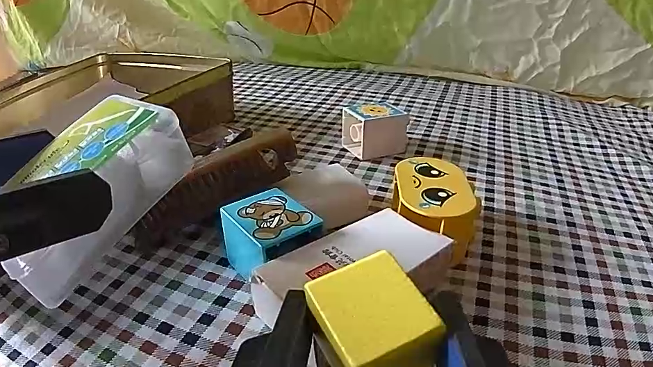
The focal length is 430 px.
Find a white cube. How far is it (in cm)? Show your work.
Position in the image: (372, 129)
Edges: (342, 131), (406, 131)
Apparent size = 406 - 342 = 64 px
Real size ≈ 4.7 cm
Distance from the camera = focal length * real size / apparent size = 430 * 4.7 / 64 = 31.6 cm
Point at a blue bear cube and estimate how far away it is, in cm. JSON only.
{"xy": [265, 226], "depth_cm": 17.3}
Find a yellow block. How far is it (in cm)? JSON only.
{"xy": [384, 333], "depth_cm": 9.5}
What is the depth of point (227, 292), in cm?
18.0
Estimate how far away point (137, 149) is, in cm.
12.2
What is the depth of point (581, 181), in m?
0.298
